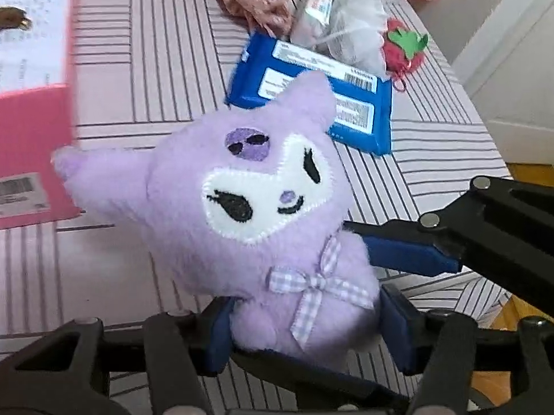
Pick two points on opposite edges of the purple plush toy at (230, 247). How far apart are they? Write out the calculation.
Physical size: about 7.7 cm
Edge pixels: (191, 123), (262, 349)
Size in the image = sqrt((262 - 191)^2 + (349 - 123)^2) = 237 px
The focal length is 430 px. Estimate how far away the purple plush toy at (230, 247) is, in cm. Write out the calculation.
Distance = focal length * physical size / size in the image = 430 * 7.7 / 237 = 14.0 cm
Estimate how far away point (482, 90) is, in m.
1.053
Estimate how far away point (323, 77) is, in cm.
16.8
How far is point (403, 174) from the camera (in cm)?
33.6
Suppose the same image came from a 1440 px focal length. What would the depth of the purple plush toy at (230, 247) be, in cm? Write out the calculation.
Distance = focal length * physical size / size in the image = 1440 * 7.7 / 237 = 46.8 cm
